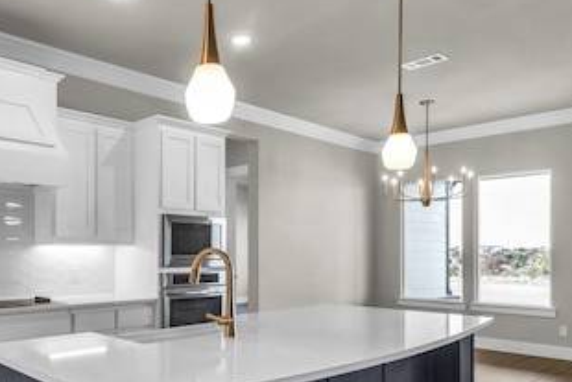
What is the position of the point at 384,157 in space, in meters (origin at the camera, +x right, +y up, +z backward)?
(0.52, 0.17, -3.31)

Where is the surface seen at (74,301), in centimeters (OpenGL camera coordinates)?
(-158, -83, -377)

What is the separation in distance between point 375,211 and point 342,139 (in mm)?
1314

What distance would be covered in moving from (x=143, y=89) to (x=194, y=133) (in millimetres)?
699

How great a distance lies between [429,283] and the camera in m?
7.83

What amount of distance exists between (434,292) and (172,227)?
15.0 feet

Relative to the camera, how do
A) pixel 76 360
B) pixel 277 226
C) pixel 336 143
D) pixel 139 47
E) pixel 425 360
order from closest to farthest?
1. pixel 76 360
2. pixel 425 360
3. pixel 139 47
4. pixel 277 226
5. pixel 336 143

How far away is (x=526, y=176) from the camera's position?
7.28m

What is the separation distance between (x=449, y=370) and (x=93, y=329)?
2344mm

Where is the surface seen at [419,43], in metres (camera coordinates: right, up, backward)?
(0.95, 1.10, -4.58)

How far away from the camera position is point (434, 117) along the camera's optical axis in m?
6.98

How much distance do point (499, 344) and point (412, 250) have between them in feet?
5.26

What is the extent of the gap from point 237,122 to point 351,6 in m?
2.28

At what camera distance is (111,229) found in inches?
165

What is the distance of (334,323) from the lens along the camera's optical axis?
2824 mm

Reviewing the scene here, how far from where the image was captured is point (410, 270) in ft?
26.2

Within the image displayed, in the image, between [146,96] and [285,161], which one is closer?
[146,96]

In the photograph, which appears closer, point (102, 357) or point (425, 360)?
point (102, 357)

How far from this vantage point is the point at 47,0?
11.0 ft

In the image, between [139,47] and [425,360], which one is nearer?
[425,360]

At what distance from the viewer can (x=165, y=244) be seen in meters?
4.28

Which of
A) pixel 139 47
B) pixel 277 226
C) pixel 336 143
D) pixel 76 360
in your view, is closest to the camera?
pixel 76 360

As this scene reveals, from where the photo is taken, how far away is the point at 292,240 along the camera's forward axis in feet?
21.5
